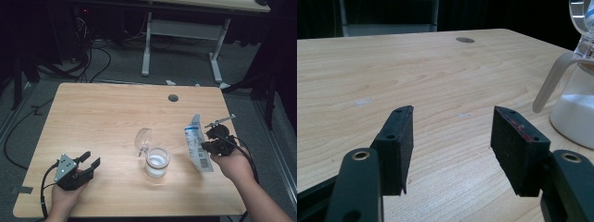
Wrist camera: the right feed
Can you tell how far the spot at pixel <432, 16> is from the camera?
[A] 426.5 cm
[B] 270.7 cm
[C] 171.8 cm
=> [C]
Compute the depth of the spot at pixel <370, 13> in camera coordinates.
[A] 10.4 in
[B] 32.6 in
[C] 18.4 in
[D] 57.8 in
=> [D]
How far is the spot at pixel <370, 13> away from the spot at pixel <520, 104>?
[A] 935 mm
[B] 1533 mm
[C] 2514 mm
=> [B]
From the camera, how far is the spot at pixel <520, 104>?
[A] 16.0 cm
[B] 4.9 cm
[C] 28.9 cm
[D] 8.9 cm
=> [C]
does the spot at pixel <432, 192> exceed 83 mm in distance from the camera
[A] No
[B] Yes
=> [B]
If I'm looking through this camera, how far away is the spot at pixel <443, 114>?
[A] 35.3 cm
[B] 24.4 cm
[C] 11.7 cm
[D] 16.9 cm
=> [B]
